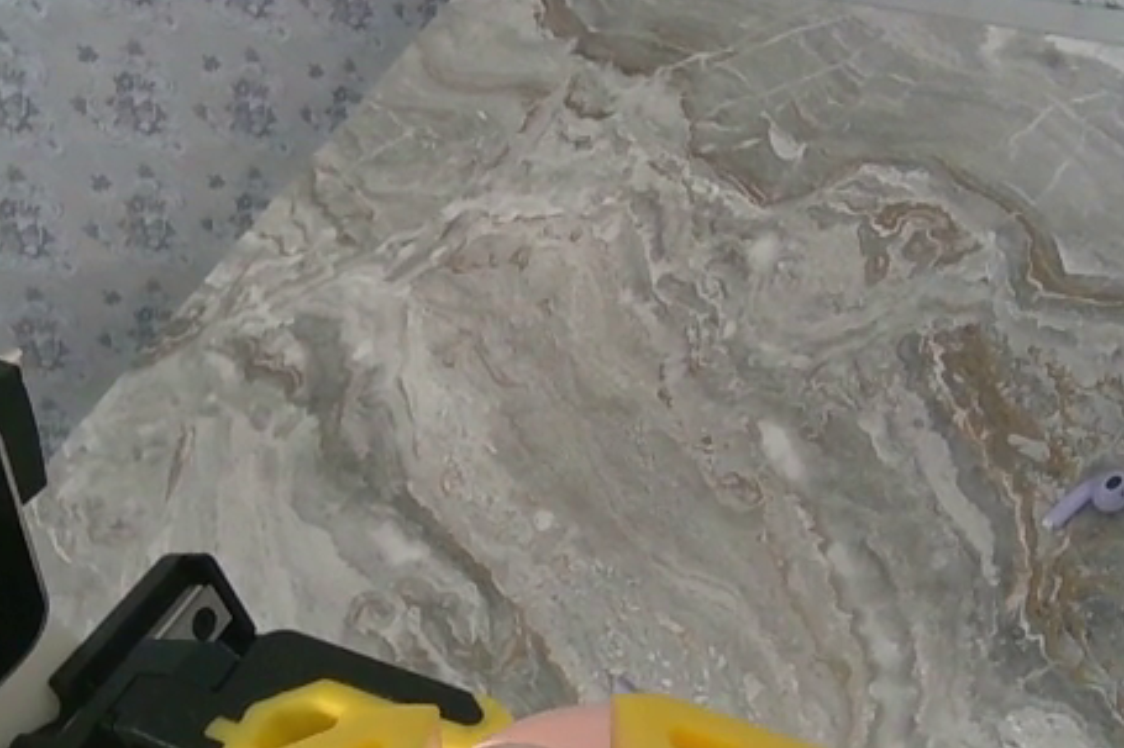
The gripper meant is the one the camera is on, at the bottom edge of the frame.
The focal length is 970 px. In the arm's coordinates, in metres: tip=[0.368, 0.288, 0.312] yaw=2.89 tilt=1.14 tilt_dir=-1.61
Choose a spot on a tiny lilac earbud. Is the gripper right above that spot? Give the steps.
Tiny lilac earbud: pixel (1085, 497)
Going straight down, the gripper lands at: (525, 743)
Offset right in the picture ~ 0.099 m
Offset up in the picture ~ 0.147 m
Picture right, in the arm's axes = (cos(yaw), sin(yaw)) = (cos(2.89), sin(2.89)) = (-0.969, 0.249)
Picture up, in the arm's axes = (-sin(yaw), cos(yaw)) = (-0.249, -0.969)
Move = offset right * picture right + offset up * picture up = 0.099 * (-0.969, 0.249) + 0.147 * (-0.249, -0.969) = (-0.133, -0.118) m
Target = tip + move = (0.368, 0.288) + (-0.133, -0.118) = (0.235, 0.170) m
Length of the move = sqrt((-0.133)**2 + (-0.118)**2) = 0.178 m
Lined up (within 0.02 m)? 0.178 >= 0.02, so no
